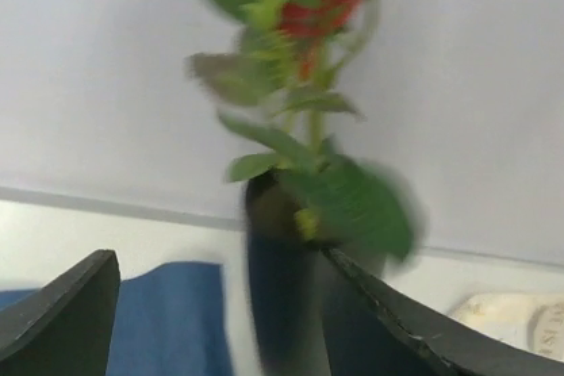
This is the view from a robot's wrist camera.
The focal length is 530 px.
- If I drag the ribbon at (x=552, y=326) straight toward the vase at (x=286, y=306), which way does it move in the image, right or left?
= left
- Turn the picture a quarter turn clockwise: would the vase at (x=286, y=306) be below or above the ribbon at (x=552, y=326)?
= above
